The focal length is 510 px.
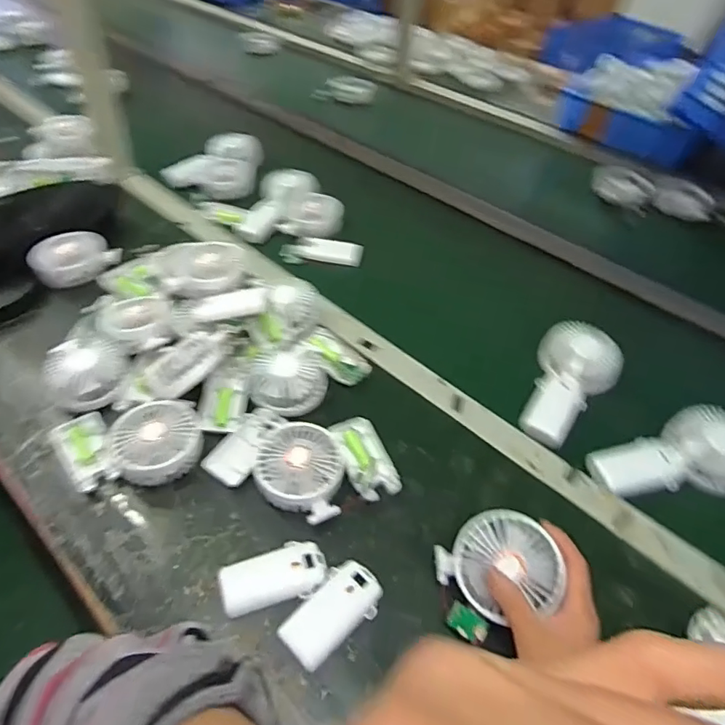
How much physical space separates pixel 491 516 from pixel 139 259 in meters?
0.603

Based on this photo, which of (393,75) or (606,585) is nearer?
(606,585)

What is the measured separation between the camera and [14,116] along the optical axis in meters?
1.451

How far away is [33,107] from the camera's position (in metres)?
1.460

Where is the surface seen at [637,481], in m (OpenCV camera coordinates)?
(0.294, 0.128, 0.570)

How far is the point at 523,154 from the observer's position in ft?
3.759

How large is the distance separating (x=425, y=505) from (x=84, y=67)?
923mm

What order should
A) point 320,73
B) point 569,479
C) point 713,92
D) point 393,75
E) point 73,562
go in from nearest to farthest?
point 73,562
point 569,479
point 713,92
point 393,75
point 320,73

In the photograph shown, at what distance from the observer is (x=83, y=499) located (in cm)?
50.6

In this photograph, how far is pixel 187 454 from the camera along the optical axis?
0.520 m

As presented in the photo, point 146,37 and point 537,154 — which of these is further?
point 146,37

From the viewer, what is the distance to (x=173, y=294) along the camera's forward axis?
65.7 centimetres

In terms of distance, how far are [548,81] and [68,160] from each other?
1.214m

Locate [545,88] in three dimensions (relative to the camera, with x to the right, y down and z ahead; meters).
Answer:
(0.480, -0.722, 1.380)

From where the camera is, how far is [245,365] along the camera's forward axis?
24.33 inches

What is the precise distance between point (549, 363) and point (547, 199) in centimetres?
58.6

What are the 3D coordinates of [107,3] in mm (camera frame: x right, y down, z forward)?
(-771, -1086, 1512)

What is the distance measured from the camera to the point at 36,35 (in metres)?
1.610

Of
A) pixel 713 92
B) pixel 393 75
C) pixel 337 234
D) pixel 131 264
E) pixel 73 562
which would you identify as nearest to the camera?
pixel 73 562

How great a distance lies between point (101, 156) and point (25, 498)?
0.688 meters

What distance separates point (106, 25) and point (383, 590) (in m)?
1.850

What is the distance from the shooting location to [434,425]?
60.9 cm

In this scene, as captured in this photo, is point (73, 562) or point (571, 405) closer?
point (73, 562)
